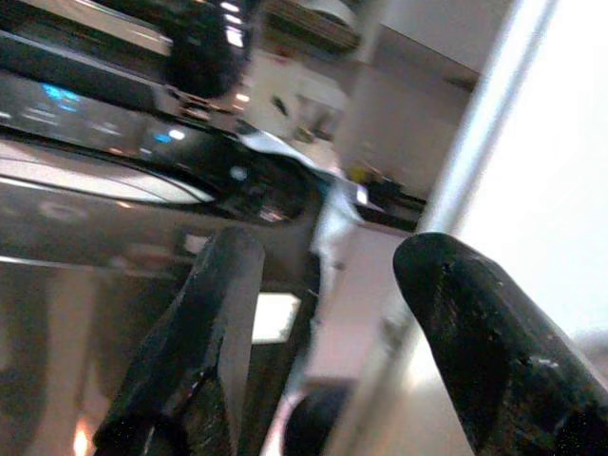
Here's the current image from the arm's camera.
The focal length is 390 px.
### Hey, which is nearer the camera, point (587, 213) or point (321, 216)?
Point (587, 213).

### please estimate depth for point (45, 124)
560 mm.

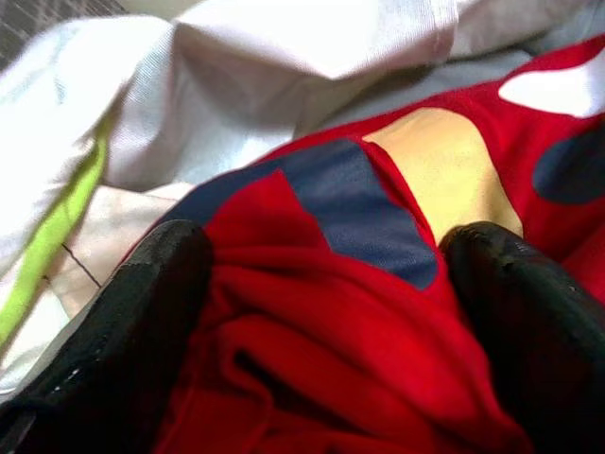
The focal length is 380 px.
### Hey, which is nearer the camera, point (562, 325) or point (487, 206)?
Point (562, 325).

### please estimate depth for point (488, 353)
80 mm.

